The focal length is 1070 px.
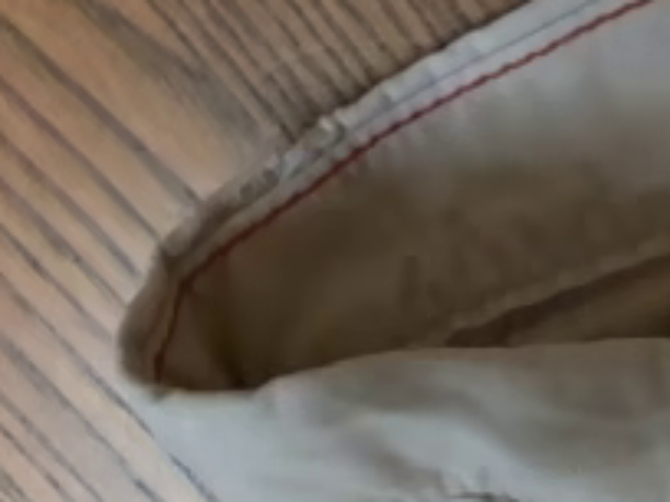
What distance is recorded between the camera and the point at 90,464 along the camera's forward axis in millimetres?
189

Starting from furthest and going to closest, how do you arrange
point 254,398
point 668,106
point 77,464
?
point 77,464, point 254,398, point 668,106

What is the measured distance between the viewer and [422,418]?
0.159m

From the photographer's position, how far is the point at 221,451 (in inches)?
6.81

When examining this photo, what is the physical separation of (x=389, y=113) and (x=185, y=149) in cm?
3.3

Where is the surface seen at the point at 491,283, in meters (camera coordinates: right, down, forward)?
(0.023, 0.005, 0.157)

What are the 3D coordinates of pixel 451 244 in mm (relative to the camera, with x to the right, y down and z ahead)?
(18, -1, 157)

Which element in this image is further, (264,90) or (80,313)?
(80,313)

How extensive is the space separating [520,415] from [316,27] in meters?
0.063

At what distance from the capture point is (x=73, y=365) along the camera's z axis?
0.605ft

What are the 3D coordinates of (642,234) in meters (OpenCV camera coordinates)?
(0.044, -0.002, 0.148)

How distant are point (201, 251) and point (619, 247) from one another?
6.4cm

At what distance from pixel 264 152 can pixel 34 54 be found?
38 millimetres

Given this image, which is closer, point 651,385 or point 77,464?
point 651,385

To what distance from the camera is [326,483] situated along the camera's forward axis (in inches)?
6.70

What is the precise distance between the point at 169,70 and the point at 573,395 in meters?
0.076

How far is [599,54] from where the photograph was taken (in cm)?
14.3

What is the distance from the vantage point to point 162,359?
175 mm

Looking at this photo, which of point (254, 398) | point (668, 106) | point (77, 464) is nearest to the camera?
point (668, 106)

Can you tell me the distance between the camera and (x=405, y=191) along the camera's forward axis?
0.158 m

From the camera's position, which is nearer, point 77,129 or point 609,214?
point 609,214

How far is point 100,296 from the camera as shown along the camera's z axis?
0.587 ft
